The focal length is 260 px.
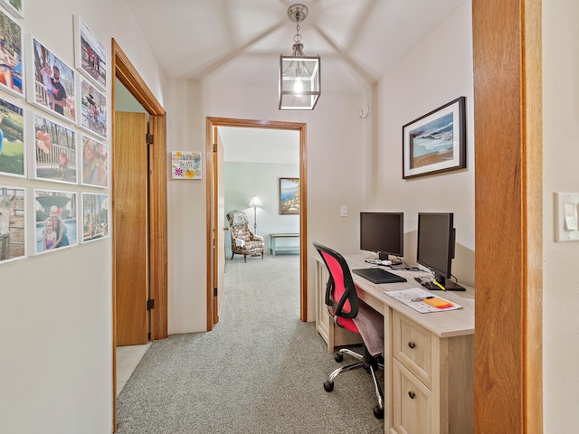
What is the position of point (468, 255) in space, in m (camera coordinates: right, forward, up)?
(1.09, 1.61, -0.24)

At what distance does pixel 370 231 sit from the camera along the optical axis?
92.7 inches

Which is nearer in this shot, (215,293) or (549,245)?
(549,245)

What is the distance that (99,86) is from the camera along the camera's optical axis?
4.18ft

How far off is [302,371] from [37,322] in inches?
63.2

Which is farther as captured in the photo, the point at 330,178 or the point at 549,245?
the point at 330,178

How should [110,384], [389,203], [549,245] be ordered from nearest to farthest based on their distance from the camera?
[549,245] → [110,384] → [389,203]

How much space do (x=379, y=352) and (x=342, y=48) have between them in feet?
7.19

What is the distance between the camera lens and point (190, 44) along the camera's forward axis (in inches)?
80.6

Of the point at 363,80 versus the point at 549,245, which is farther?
the point at 363,80

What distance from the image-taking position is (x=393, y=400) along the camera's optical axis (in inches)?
52.5

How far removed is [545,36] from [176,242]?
2621 mm

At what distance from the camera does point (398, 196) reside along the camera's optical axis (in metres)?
2.31

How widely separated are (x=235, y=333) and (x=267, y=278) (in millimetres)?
2054

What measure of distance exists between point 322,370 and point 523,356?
5.13 ft

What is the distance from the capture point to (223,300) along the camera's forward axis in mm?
3447

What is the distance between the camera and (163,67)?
2.33 m

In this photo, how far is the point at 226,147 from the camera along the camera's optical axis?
540cm

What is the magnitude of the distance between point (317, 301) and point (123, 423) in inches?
64.6

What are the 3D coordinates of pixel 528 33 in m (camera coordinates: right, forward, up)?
(0.56, 0.61, 0.43)

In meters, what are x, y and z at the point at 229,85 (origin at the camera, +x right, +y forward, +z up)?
(-0.60, 2.60, 1.30)

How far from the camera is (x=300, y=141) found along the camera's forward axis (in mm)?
2787

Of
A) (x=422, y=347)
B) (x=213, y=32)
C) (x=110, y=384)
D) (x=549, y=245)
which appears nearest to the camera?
(x=549, y=245)
